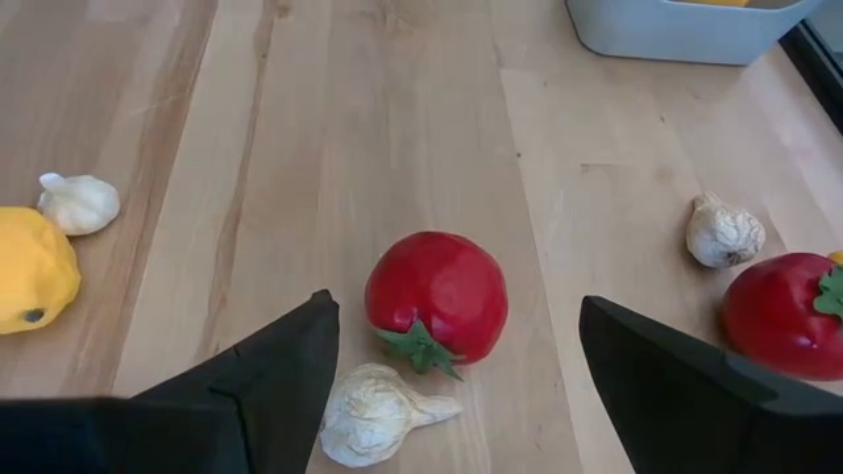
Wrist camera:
Fingertip proximity: the small garlic bulb @ (81, 199) or the glossy red tomato @ (437, 287)?
A. the small garlic bulb
B. the glossy red tomato
Answer:
B. the glossy red tomato
